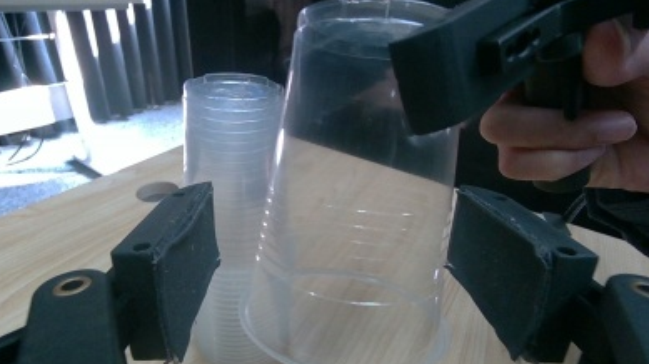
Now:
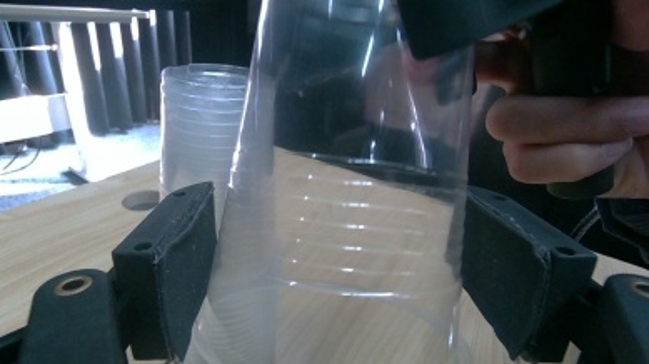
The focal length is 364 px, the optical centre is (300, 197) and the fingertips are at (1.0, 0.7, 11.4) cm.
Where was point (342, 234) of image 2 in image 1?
[348, 224]
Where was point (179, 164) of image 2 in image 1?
[200, 168]
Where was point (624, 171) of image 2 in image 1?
[600, 168]
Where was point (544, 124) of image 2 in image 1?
[528, 132]
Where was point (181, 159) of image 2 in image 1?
[201, 163]
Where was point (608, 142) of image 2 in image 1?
[582, 149]
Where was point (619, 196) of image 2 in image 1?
[600, 186]
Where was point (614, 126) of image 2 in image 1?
[588, 136]
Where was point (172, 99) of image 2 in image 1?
[194, 111]
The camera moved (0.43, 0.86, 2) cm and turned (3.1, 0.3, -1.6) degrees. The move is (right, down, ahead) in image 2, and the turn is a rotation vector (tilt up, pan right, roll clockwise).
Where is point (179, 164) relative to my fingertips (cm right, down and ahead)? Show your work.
In image 1: (200, 168)
Lens distortion: small
With the camera's turn undone = (200, 168) rotated by (-3.1, -0.3, 1.6) degrees = (199, 185)
Disparity in y = 185 - 164 = 21 px
Pixels from centre = 185 - 197 = -12 px
Depth = (focal length * move down - pixels from centre * move ahead) / disparity = (364 * 0.86 - (-12) * 2) / 21 = (313.04 - (-24)) / 21 = 337.04 / 21 = 16.0 cm
Right of the camera = (x - centre x) * depth / focal length = (179 - 300) * 16.0 / 364 = -5.3 cm
Down from the camera = (y - centre y) * depth / focal length = (164 - 197) * 16.0 / 364 = -1.5 cm
Offset = (right, down, depth) - fingertips = (-5.3, -1.5, 16.0) - (1.0, 0.7, 11.4) = (-6.3, -2.2, 4.6) cm
Between the fingers? no
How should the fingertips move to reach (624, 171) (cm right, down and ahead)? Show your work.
In image 1: (600, 168)
Lens distortion: small
With the camera's turn undone = (600, 168) rotated by (-3.1, -0.3, 1.6) degrees = (597, 196)
Disparity in x = 597 - 624 = -27 px
Pixels from centre = 597 - 300 = 297 px
Depth = (focal length * move right - pixels from centre * move ahead) / disparity = (364 * 0.43 - 297 * 2) / (-27) = (156.52 - 594) / (-27) = -437.48 / (-27) = 16.2 cm
Right of the camera ≈ 14.6 cm
Down from the camera ≈ -1.2 cm
Offset = (right, down, depth) - fingertips = (14.6, -1.2, 16.2) - (1.0, 0.7, 11.4) = (13.6, -1.9, 4.8) cm
Between the fingers? no
